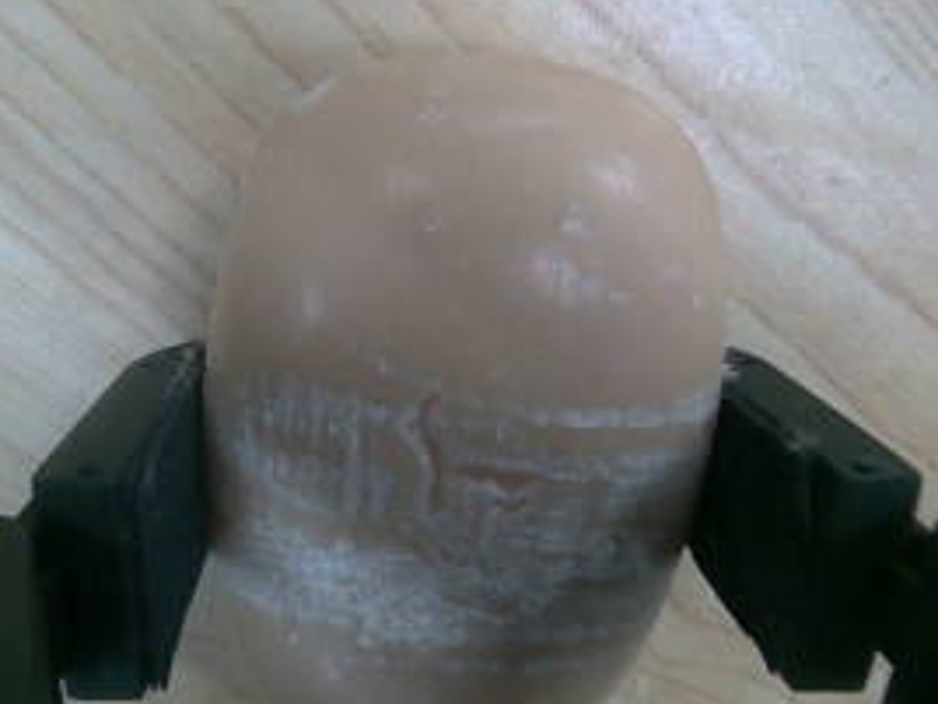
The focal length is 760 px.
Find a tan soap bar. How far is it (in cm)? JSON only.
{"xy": [467, 327], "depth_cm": 6.8}
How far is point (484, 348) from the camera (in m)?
0.068
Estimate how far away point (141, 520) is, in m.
0.067
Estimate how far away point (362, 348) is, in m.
0.069
